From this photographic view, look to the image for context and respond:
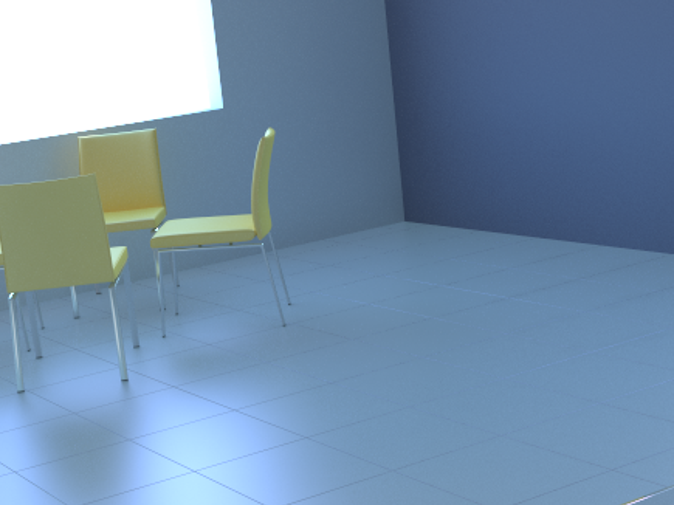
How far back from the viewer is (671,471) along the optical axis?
327 centimetres

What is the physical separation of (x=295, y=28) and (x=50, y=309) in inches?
72.0

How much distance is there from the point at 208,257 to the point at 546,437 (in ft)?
10.1

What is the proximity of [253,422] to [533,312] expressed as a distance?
4.50 ft

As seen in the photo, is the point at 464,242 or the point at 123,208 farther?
the point at 464,242

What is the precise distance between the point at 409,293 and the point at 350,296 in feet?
0.76

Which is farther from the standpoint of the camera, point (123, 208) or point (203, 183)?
point (203, 183)

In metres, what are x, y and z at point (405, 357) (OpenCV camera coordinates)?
(0.22, 0.34, 4.48)

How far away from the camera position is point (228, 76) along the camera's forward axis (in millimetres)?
6385

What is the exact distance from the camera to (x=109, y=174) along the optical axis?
5.85 metres

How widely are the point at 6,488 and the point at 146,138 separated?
8.36ft

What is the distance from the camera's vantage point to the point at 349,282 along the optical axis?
571 cm

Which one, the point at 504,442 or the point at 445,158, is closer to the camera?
the point at 504,442

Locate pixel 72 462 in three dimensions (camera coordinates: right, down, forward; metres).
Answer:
(-0.73, 0.58, 3.72)

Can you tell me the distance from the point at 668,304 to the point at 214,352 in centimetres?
157

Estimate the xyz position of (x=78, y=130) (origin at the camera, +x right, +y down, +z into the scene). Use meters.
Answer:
(-1.15, -0.54, 6.02)

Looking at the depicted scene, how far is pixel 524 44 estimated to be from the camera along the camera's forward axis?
610 cm

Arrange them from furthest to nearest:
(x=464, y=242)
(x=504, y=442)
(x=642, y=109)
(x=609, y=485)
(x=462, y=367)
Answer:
(x=464, y=242) → (x=642, y=109) → (x=462, y=367) → (x=504, y=442) → (x=609, y=485)

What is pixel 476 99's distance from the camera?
21.1 ft

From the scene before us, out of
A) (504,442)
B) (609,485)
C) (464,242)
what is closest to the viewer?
(609,485)

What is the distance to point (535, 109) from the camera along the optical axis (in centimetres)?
612

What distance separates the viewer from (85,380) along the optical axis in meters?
4.57

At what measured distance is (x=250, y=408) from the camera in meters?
4.08
